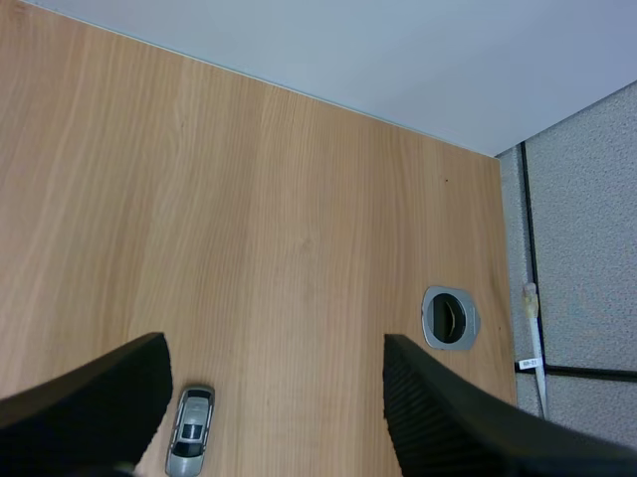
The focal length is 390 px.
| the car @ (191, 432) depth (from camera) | 29 centimeters. |
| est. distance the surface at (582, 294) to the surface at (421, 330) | 17 centimeters. |
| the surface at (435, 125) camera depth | 46 centimeters. |
